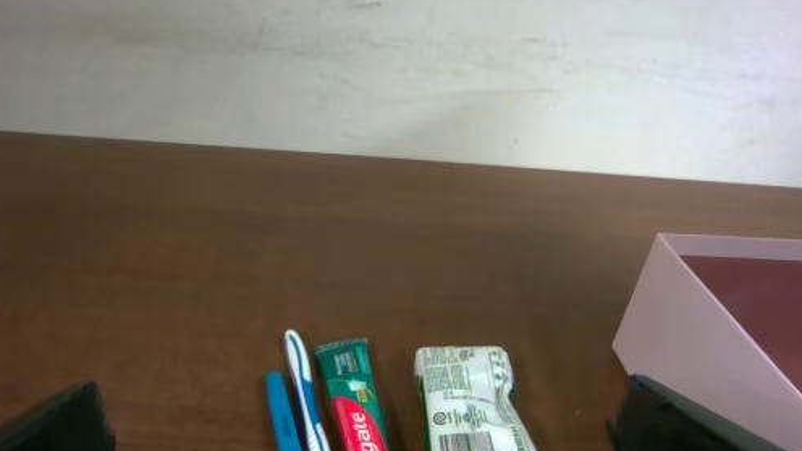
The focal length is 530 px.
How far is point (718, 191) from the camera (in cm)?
60.1
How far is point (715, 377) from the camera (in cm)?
25.3
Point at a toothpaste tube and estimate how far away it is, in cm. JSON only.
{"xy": [341, 356], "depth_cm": 32.8}
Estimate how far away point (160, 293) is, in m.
0.389
